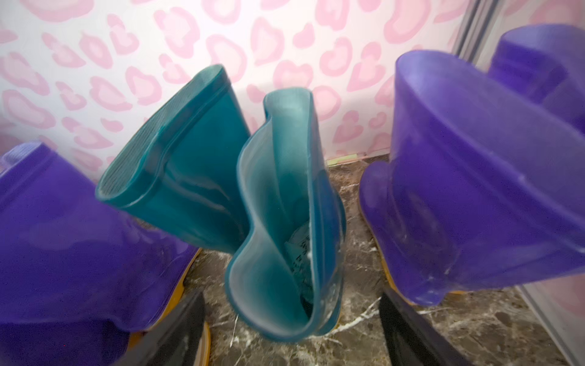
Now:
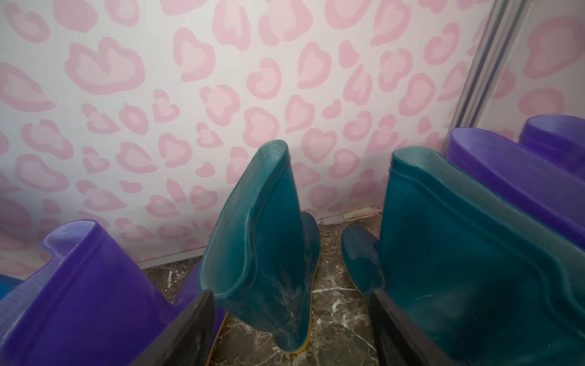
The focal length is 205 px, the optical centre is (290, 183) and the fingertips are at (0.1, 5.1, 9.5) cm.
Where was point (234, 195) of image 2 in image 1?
[156, 118]
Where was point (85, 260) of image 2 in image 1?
[30, 176]
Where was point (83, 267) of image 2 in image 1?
[29, 181]
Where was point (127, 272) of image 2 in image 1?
[86, 196]
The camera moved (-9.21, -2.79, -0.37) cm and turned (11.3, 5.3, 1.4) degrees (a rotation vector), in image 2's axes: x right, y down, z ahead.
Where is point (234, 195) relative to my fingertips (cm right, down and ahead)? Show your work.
Same point in image 1: (156, 118)
Lens distortion: small
Without the rotation = (156, 118) rotated by (-11.3, -5.3, -1.4) degrees = (132, 161)
Disparity in x = 132 − 234 = -102 px
Pixels from centre = 132 − 290 = -158 px
Depth = (focal length × move right − pixels from centre × move ahead) / disparity = (205 × (-9.21) − (-158) × (-0.37)) / (-102) = (-1888.05 − 58.46) / (-102) = -1946.51 / (-102) = 19.1 cm
Right of the camera = (x − centre x) × depth / focal length = (234 − 290) × 19.1 / 205 = -5.2 cm
Down from the camera = (y − centre y) × depth / focal length = (195 − 183) × 19.1 / 205 = 1.1 cm
Offset = (right, down, depth) − fingertips = (-5.2, 1.1, 19.1) − (0.1, 5.1, 9.5) = (-5.3, -4.0, 9.6) cm
Between the fingers? no
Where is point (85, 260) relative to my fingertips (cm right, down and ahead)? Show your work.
Same point in image 1: (30, 176)
Lens distortion: small
Without the rotation = (30, 176) rotated by (-11.3, -5.3, -1.4) degrees = (-31, 226)
Disparity in x = -31 − 85 = -116 px
Pixels from centre = -31 − 290 = -321 px
Depth = (focal length × move right − pixels from centre × move ahead) / disparity = (205 × (-9.21) − (-321) × (-0.37)) / (-116) = (-1888.05 − 118.77) / (-116) = -2006.82 / (-116) = 17.3 cm
Right of the camera ≈ -17.4 cm
Down from the camera ≈ 6.0 cm
Offset = (right, down, depth) − fingertips = (-17.4, 6.0, 17.3) − (0.1, 5.1, 9.5) = (-17.5, 0.9, 7.8) cm
Between the fingers? no
